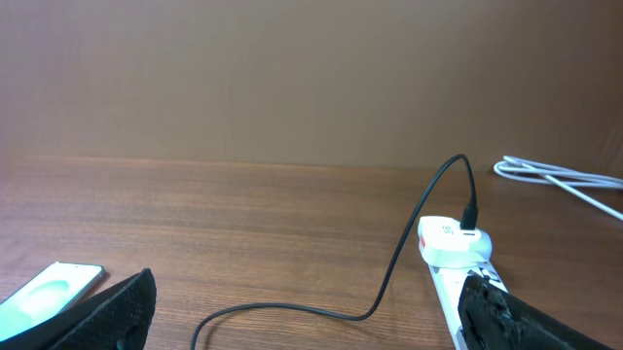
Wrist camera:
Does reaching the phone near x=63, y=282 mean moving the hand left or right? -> left
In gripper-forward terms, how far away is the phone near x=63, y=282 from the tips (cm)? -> Close to 18.5cm.
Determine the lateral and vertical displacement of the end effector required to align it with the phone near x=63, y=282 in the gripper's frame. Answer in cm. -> The gripper should go 26.6cm to the left and 17.6cm down.
